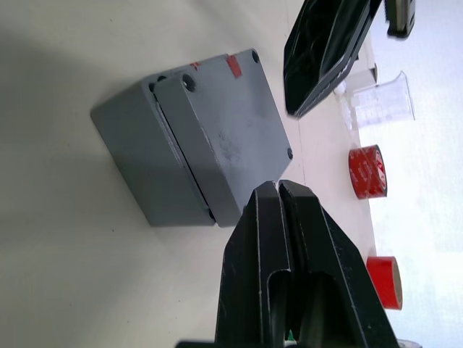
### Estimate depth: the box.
11.9 cm.

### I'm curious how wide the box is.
9.2 cm.

